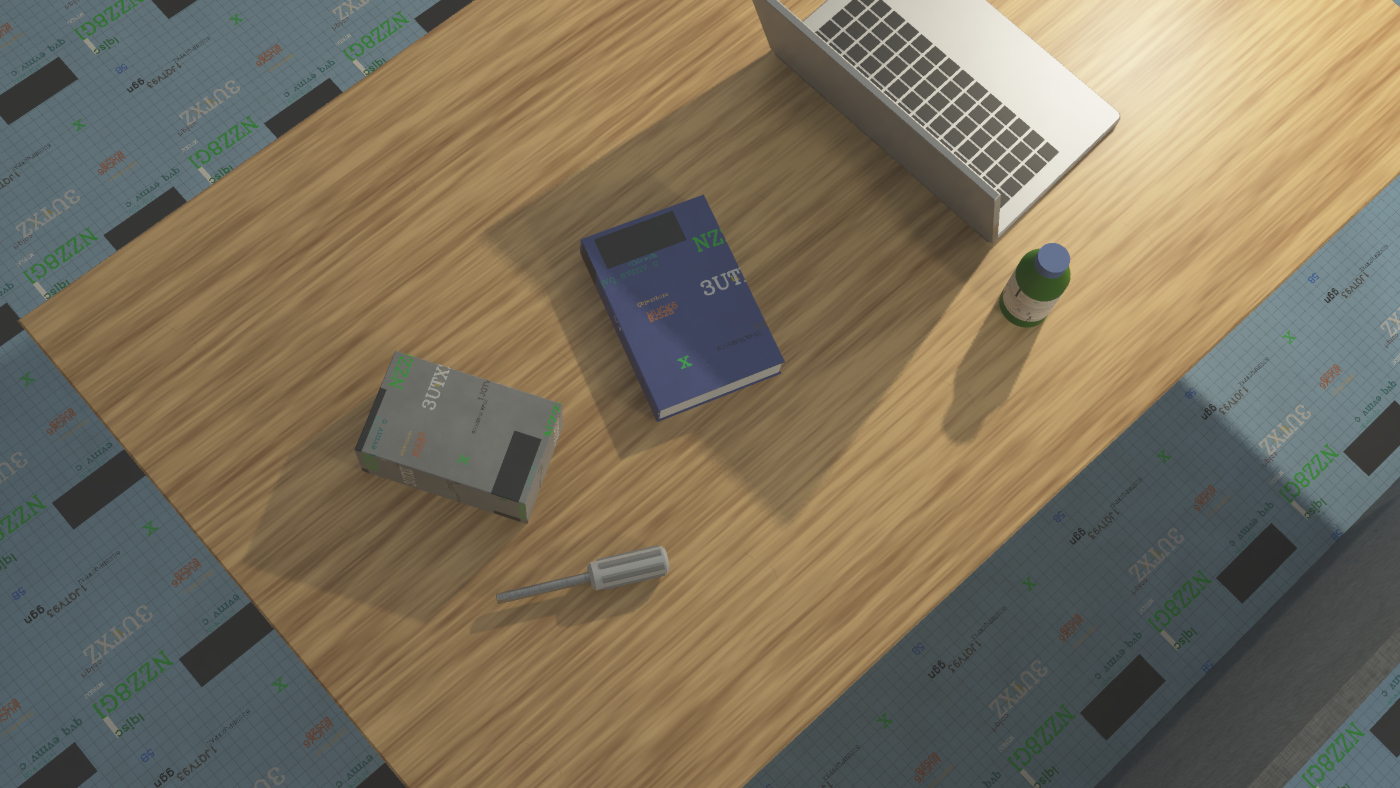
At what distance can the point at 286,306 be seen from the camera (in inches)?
60.97

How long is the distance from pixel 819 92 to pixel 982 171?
0.182 metres

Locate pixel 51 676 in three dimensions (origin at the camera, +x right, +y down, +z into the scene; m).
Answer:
(-0.790, 0.344, 2.010)

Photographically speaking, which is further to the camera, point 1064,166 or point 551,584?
point 1064,166

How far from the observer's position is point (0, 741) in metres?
1.980

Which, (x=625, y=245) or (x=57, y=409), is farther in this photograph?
(x=57, y=409)

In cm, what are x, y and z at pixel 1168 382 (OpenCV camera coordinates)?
(45.1, -1.1, 158.7)

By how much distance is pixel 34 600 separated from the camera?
2.041 m

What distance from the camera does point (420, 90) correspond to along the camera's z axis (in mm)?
1639

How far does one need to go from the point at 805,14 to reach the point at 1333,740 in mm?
1155

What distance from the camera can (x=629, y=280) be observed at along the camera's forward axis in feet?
5.085

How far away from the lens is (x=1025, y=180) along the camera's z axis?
1.638 metres

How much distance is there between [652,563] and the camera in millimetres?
1462

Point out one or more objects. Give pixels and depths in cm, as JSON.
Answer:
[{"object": "box", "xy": [460, 437], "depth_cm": 145.0}, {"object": "bottle", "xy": [1036, 285], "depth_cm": 152.2}]

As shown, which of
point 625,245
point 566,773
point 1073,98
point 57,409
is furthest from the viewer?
point 57,409

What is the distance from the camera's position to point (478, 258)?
1580 mm

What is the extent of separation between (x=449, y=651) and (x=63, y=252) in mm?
1068

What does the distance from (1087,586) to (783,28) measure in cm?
95.2
